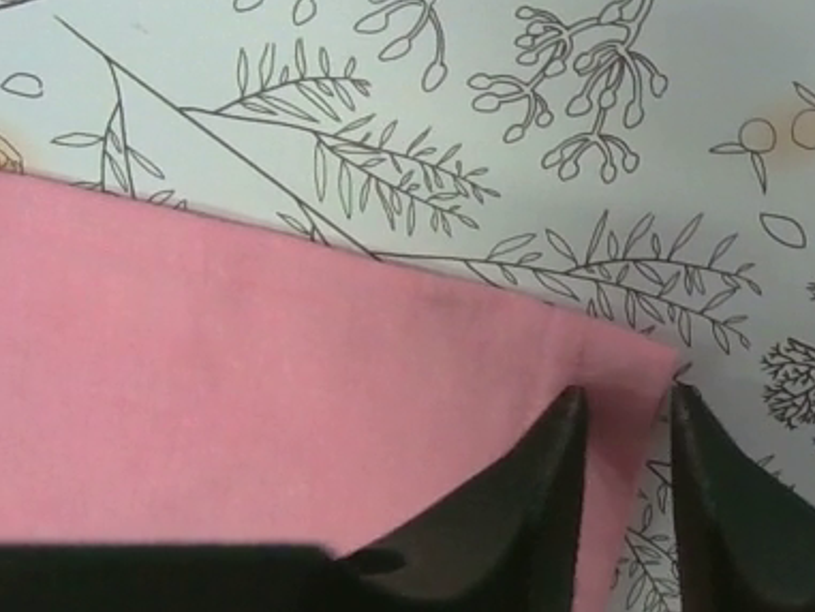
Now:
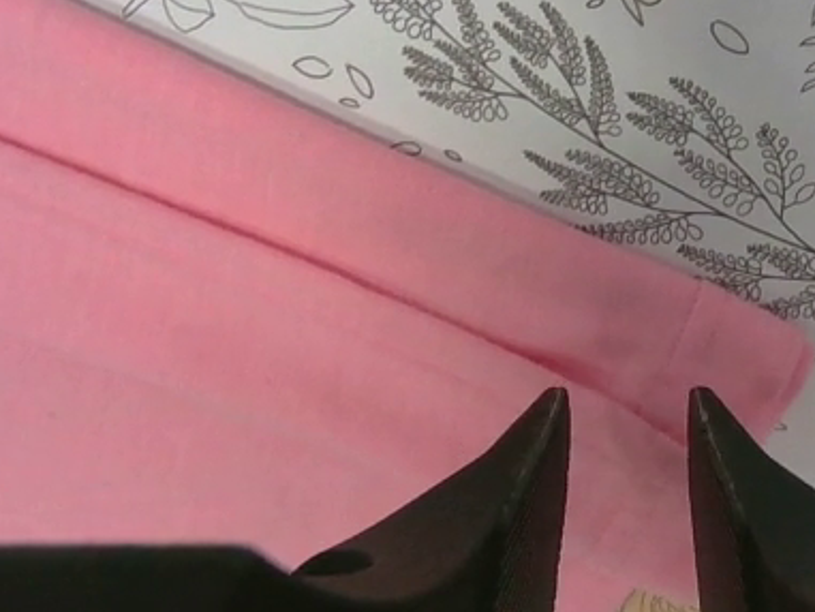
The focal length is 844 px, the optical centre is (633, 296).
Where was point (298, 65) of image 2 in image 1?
hidden
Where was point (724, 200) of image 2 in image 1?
out of view
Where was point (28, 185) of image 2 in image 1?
out of view
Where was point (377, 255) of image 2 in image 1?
out of view
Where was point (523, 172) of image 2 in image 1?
out of view
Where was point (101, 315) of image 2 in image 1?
out of view
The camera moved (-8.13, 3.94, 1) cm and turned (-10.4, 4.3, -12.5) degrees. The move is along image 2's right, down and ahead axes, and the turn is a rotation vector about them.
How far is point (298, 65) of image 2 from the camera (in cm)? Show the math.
Same point in image 1: hidden, so can't triangulate
Depth by eye ~ 15.1 cm
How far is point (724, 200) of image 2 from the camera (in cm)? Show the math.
Same point in image 1: out of view, so can't triangulate
Depth by eye ~ 16.0 cm
